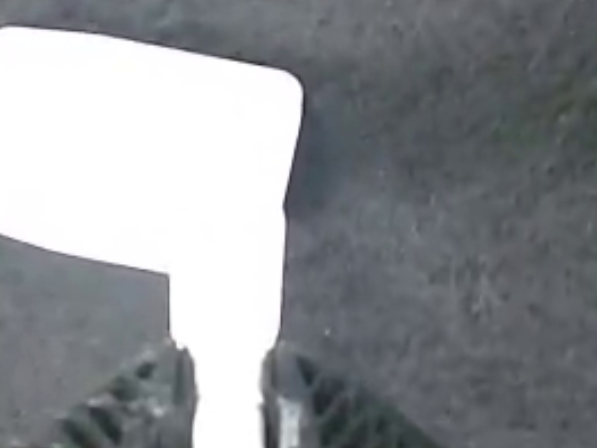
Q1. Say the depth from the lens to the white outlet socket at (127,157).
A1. I'd estimate 14.4 cm.

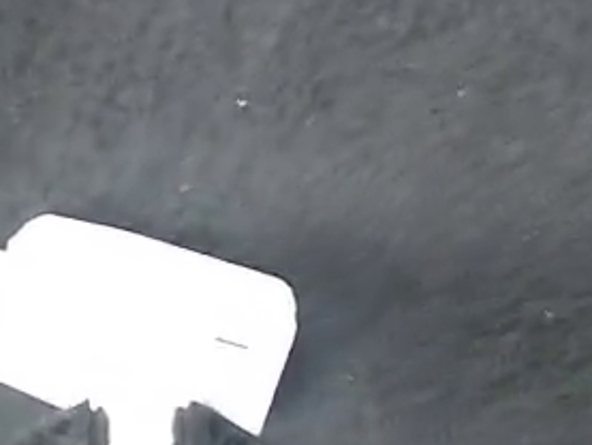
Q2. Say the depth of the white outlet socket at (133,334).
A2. I'd estimate 15.5 cm.

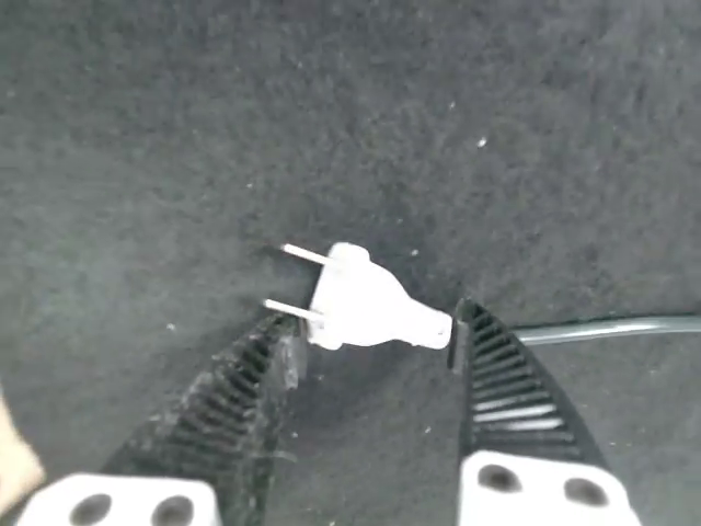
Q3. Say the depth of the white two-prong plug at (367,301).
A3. I'd estimate 11.9 cm.

